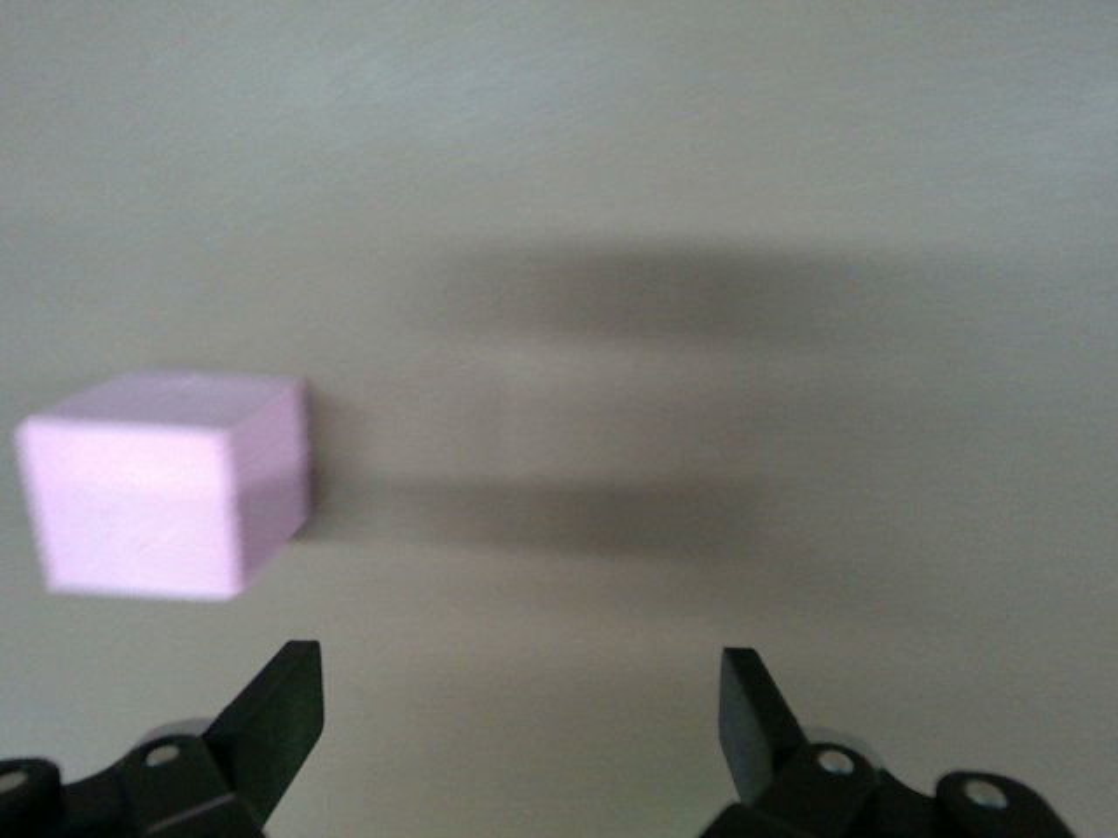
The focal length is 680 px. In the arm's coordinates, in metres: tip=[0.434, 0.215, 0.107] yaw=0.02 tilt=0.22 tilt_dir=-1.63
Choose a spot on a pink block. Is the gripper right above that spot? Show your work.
Pink block: pixel (165, 475)
Spot straight below the gripper: (543, 493)
Gap right in the image ~ -0.115 m
Gap up in the image ~ 0.033 m
Image right, in the arm's axes = (cos(yaw), sin(yaw)) = (cos(0.02), sin(0.02)) = (1.000, 0.020)
Image up, in the arm's axes = (-sin(yaw), cos(yaw)) = (-0.020, 1.000)
Move = gap right * image right + gap up * image up = -0.115 * (1.000, 0.020) + 0.033 * (-0.020, 1.000) = (-0.116, 0.031) m
Target = tip + move = (0.434, 0.215) + (-0.116, 0.031) = (0.318, 0.246) m
Length of the move = sqrt((-0.116)**2 + 0.031**2) = 0.120 m
Lined up (within 0.02 m)? 0.120 >= 0.02, so no
